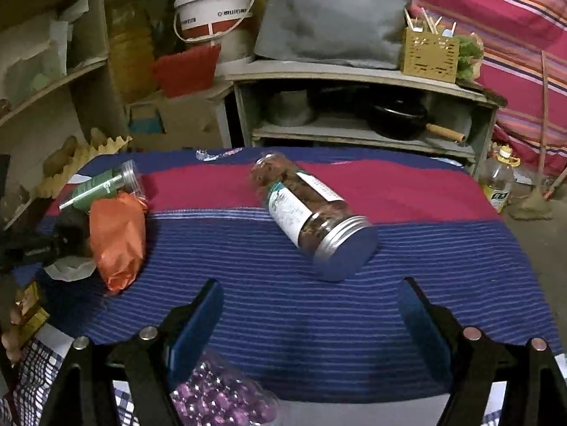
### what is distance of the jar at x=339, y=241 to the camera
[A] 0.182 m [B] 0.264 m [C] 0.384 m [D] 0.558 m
[A]

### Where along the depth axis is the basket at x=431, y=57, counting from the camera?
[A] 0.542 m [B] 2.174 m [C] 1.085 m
[A]

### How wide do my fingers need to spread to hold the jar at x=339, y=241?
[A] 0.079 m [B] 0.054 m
[B]

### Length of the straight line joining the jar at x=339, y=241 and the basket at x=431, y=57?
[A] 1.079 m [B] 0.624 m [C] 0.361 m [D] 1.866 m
[B]

